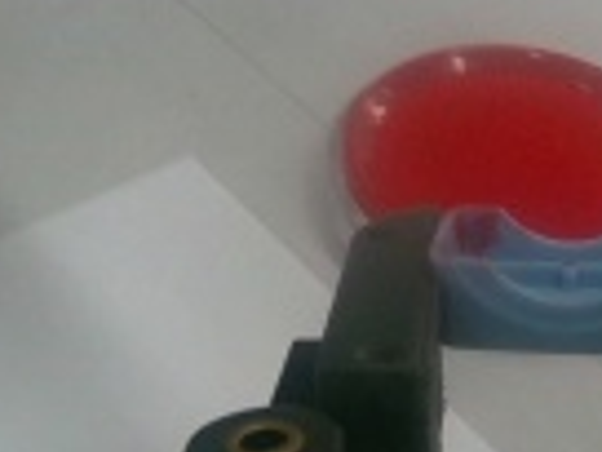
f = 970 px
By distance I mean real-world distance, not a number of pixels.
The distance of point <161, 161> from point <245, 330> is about 0.05m.
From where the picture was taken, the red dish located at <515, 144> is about 0.21m away.
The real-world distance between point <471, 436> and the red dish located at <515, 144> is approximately 0.07m.
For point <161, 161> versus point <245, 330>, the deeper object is point <161, 161>.
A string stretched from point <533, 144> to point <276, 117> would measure 0.06m.
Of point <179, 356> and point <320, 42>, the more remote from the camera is point <320, 42>.
